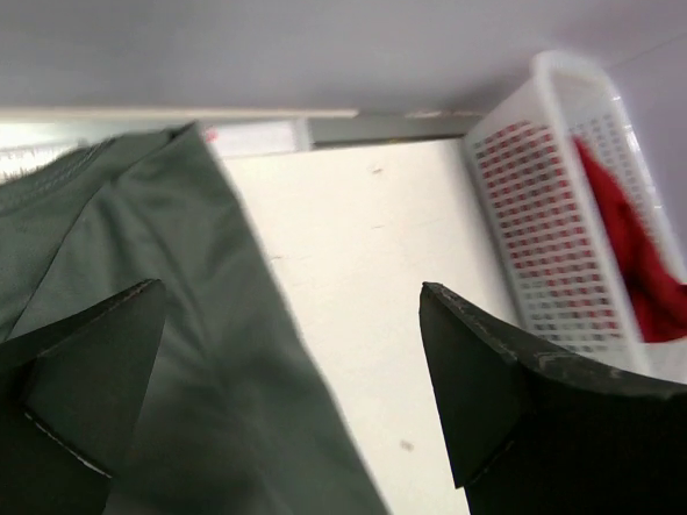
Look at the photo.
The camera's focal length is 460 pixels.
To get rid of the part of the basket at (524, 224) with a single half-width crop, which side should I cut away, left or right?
right
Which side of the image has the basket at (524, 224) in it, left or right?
right
